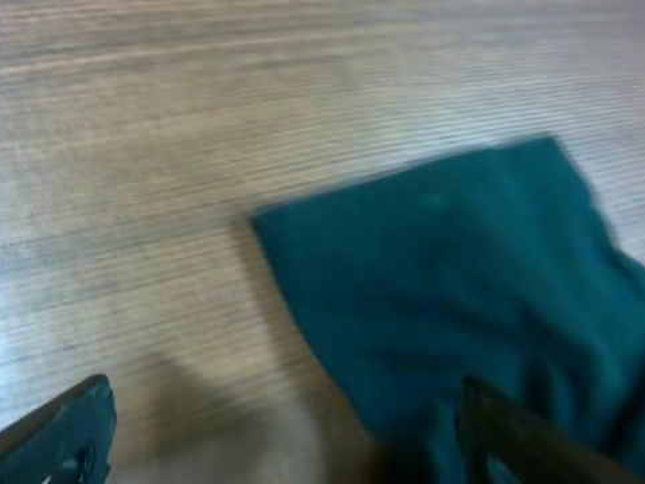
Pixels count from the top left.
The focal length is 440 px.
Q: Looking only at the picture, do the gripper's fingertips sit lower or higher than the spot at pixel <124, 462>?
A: higher
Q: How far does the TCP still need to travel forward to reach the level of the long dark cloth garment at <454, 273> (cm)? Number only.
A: 5.9
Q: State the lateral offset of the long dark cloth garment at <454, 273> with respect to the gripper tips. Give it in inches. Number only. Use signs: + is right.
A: 2.3
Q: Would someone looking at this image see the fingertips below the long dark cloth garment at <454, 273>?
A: yes
